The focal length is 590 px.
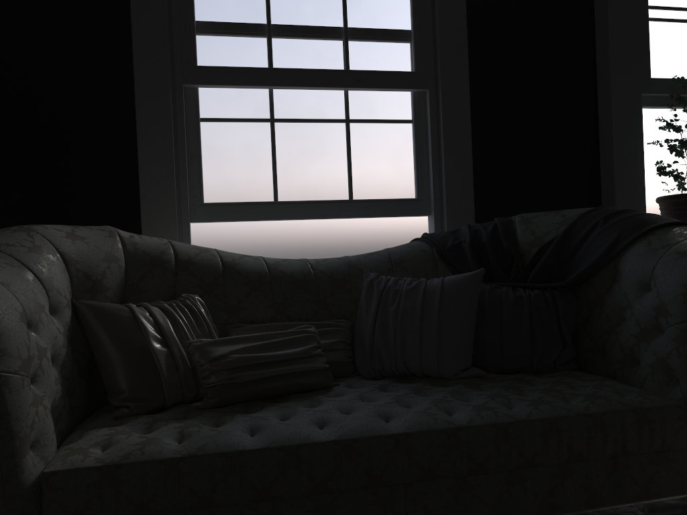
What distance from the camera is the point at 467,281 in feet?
8.11

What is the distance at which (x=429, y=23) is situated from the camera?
341 cm

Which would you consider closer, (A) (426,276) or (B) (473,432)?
(B) (473,432)

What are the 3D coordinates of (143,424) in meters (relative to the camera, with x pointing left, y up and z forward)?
(0.63, -0.49, 1.89)

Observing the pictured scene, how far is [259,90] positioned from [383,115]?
2.34ft

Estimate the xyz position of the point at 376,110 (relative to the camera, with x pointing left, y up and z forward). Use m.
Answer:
(-0.19, 0.91, 3.43)

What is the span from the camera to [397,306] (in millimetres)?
2460

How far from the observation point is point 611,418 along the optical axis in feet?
6.27

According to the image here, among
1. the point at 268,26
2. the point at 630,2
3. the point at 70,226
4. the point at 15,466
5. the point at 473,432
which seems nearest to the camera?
the point at 15,466

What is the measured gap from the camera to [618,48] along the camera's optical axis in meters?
3.64

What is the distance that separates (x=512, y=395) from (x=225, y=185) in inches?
76.2

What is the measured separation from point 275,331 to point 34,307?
0.95 metres

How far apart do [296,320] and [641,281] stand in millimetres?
1403

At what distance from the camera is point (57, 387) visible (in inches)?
73.5

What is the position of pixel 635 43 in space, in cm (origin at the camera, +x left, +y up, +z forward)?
(-182, 141, 370)

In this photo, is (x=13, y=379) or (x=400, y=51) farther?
(x=400, y=51)

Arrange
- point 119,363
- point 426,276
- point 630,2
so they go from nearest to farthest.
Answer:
point 119,363
point 426,276
point 630,2

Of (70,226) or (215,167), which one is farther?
(215,167)

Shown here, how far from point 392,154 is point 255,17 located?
1055 mm

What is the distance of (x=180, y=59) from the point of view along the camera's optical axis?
10.2ft

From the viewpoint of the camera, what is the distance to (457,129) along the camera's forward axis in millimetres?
3416

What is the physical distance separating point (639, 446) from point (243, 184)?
2.27m

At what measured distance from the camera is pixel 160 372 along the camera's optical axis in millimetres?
2067
